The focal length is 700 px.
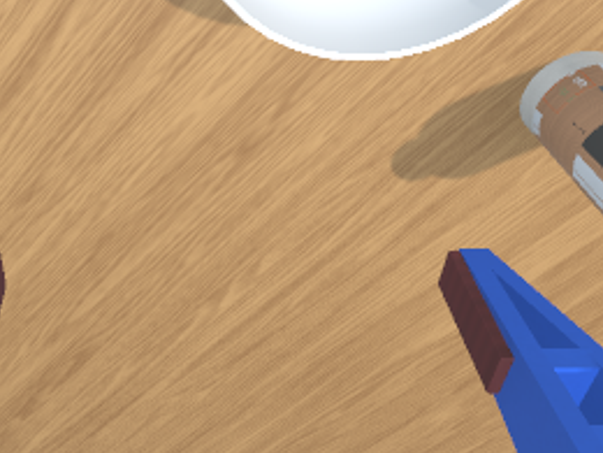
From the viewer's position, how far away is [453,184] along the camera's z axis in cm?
45.8

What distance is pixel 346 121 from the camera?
0.41 metres

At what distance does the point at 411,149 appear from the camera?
1.420 ft

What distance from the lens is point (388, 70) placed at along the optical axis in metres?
0.39

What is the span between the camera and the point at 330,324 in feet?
1.73

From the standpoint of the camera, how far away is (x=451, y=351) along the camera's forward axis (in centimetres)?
57.4
